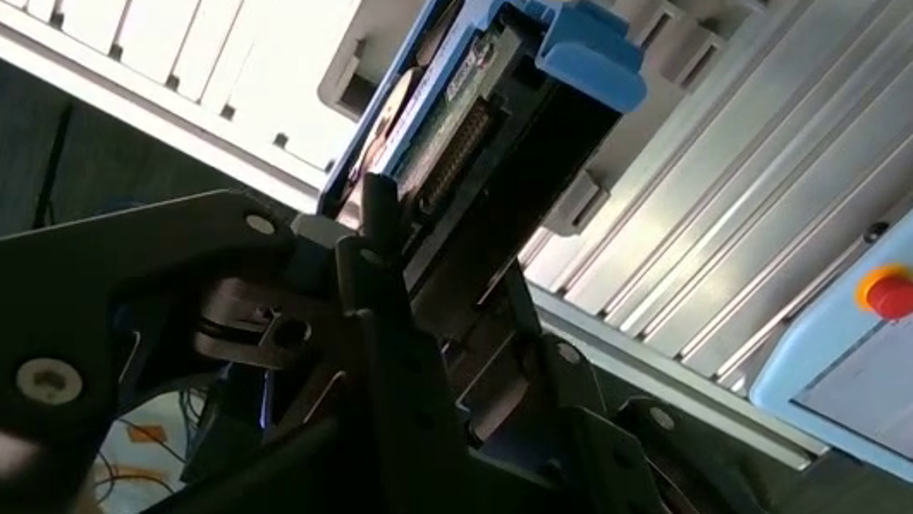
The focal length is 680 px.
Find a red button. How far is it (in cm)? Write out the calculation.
Pixel: (893, 296)
Endpoints: (894, 275), (894, 318)
Span in the image = 318 − 275 = 43 px
True span ≈ 2.9 cm
Distance from the camera = focal length × true span ÷ span in the image = 680 × 2.9 ÷ 43 = 45.9 cm
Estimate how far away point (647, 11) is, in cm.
39.7
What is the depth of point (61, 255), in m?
0.09
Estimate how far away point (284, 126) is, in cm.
46.2
